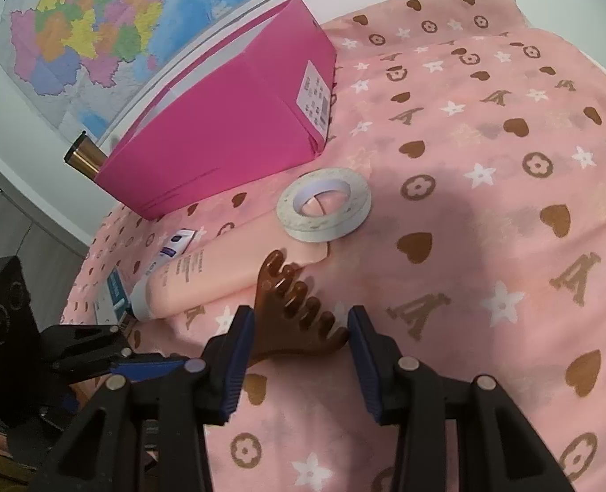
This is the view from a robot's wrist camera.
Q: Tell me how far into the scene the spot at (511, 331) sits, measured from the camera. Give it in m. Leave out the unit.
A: 0.082
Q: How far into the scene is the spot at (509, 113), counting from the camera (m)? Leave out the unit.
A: 0.133
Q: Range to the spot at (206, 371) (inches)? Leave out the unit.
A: 2.9
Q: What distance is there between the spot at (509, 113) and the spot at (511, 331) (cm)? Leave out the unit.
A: 15.1
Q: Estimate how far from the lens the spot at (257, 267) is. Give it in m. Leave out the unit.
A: 0.163
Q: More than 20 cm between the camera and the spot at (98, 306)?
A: Yep.
